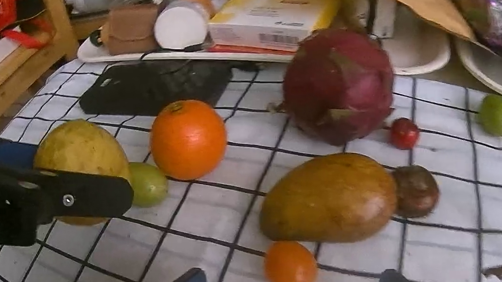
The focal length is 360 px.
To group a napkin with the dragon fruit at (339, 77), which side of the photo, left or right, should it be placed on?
Right.

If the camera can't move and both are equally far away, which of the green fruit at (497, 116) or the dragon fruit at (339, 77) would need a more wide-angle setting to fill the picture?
The dragon fruit.

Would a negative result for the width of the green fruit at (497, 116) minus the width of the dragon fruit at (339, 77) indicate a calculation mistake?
No.

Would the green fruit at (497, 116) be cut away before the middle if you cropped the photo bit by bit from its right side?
Yes.

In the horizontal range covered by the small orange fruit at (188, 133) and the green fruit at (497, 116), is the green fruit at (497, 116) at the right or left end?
Right.

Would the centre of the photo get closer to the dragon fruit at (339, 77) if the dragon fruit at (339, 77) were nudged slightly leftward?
Yes.

